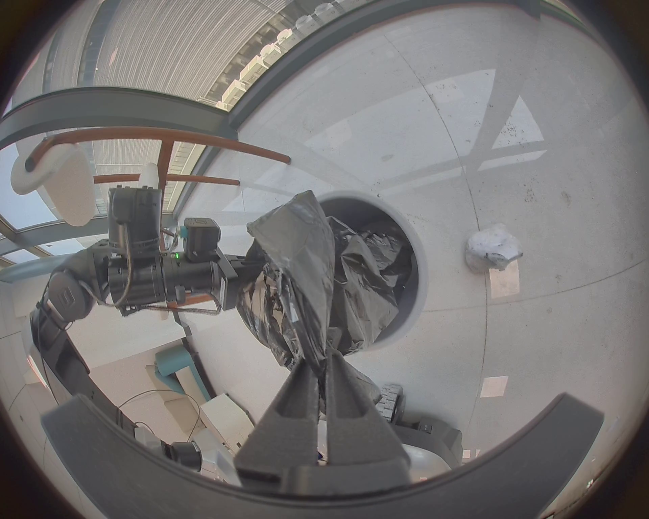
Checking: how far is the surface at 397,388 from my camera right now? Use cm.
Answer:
Roughly 41.6 centimeters.
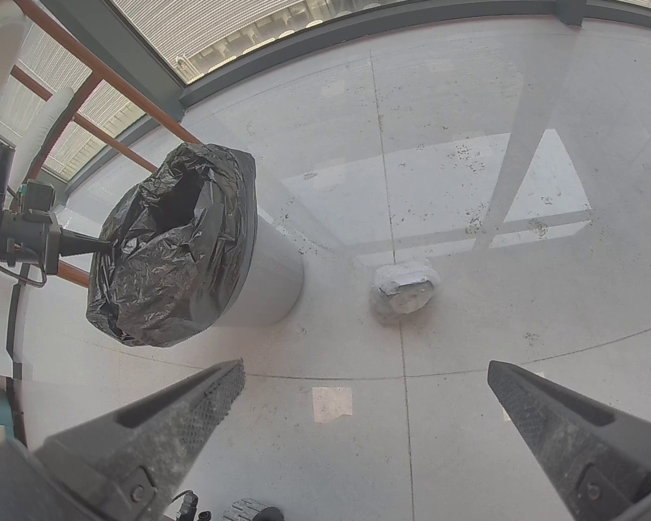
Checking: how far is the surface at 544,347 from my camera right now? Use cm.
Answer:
Roughly 27.8 centimeters.
